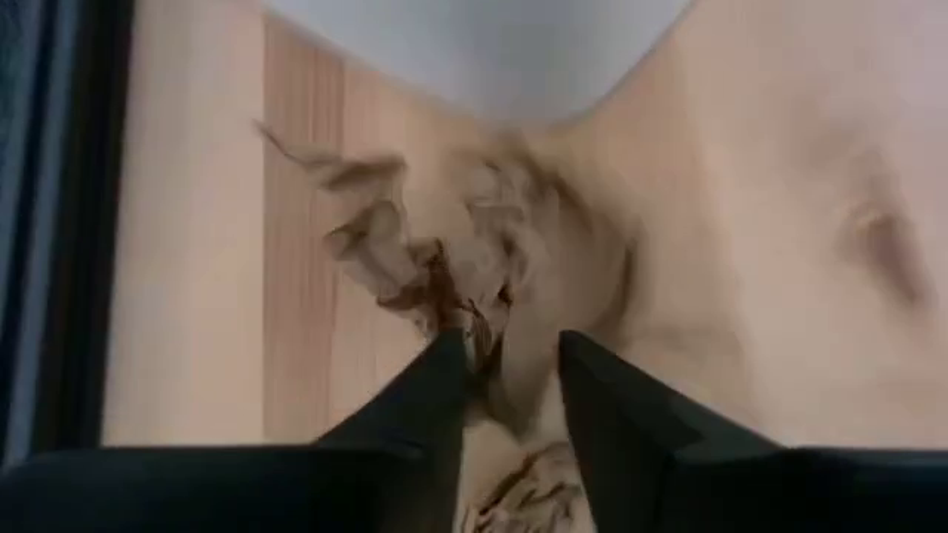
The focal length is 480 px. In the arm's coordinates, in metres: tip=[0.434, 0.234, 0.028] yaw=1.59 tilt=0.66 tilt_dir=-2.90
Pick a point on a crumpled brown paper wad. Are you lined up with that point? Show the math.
Crumpled brown paper wad: pixel (489, 252)
Where the gripper would land if lowered vertically: (525, 360)
Gap right in the image ~ -0.008 m
Gap up in the image ~ 0.028 m
Image right, in the arm's axes = (cos(yaw), sin(yaw)) = (cos(1.59), sin(1.59)) = (-0.019, 1.000)
Image up, in the arm's axes = (-sin(yaw), cos(yaw)) = (-1.000, -0.019)
Move = gap right * image right + gap up * image up = -0.008 * (-0.019, 1.000) + 0.028 * (-1.000, -0.019) = (-0.028, -0.009) m
Target = tip + move = (0.434, 0.234) + (-0.028, -0.009) = (0.406, 0.225) m
Length of the move = sqrt((-0.028)**2 + (-0.009)**2) = 0.029 m
Lined up (within 0.02 m)? 0.029 >= 0.02, so no
